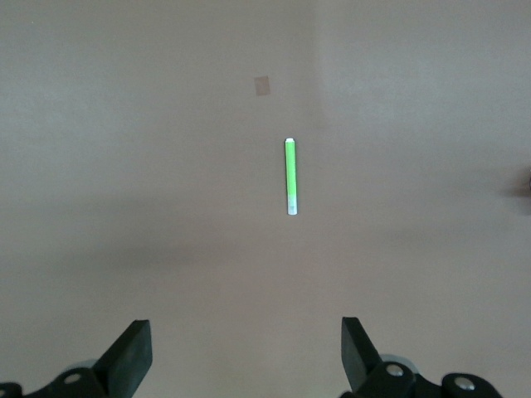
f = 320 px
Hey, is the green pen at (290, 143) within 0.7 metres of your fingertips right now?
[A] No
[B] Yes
B
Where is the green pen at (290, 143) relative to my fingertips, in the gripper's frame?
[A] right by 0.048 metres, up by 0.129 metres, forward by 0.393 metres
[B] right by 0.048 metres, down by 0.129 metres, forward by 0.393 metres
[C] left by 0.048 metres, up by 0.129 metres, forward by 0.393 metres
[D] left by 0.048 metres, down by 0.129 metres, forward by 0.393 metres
A
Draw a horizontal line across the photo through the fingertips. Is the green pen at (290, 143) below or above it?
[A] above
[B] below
A
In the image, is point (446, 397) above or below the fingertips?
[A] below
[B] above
A
